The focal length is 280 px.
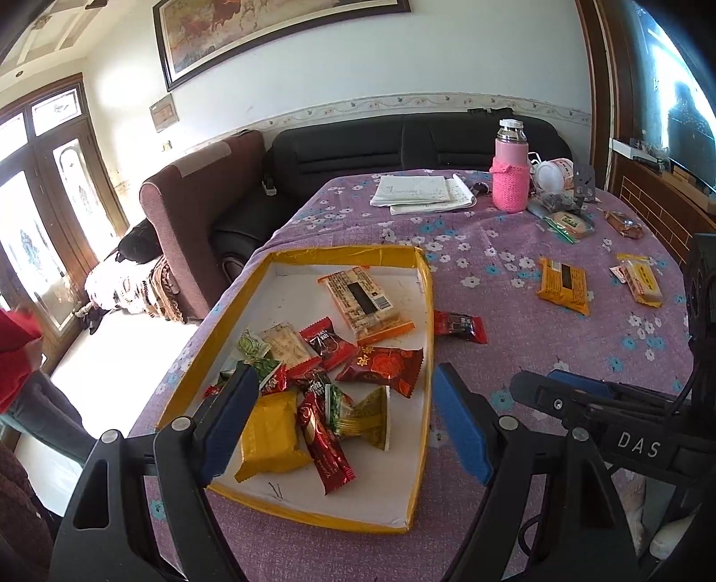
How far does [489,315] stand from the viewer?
0.947 feet

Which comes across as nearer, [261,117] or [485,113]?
[485,113]

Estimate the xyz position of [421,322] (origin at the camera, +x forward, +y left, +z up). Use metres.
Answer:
(0.297, -0.084, -0.031)

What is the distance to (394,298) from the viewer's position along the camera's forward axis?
0.334 m

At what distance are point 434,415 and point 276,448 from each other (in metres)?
0.135

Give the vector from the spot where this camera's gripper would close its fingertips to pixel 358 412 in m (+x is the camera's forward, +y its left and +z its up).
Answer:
(0.062, -0.010, -0.053)

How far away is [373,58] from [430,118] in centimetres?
53.6

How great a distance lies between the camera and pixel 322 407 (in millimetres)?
216

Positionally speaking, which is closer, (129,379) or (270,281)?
(270,281)

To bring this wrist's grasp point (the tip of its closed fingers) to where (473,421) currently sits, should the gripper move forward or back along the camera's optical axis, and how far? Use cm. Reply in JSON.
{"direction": "back", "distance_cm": 5.6}

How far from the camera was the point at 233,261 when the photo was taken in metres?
1.368

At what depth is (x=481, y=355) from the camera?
25.2cm

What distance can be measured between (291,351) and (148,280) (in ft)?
5.191

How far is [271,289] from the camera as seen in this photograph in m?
0.379

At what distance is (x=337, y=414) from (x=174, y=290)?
1544mm

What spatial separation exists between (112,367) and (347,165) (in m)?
2.030

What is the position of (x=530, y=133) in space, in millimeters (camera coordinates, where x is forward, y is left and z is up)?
(1097, -1043, 902)

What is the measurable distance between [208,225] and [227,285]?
0.373 m

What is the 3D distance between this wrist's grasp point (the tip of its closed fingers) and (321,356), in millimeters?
148

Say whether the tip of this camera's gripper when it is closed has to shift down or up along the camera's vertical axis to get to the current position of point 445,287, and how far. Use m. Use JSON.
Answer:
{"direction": "up", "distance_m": 0.043}

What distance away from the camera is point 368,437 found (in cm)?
19.1

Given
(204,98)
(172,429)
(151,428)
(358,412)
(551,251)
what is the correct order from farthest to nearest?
(204,98)
(551,251)
(151,428)
(358,412)
(172,429)

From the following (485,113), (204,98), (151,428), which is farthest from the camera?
(204,98)

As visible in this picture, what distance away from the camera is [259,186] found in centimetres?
161.2

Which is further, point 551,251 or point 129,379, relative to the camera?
point 129,379

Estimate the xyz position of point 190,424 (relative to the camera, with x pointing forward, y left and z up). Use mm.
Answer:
(70, 49, -41)

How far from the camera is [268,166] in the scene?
5.178 ft
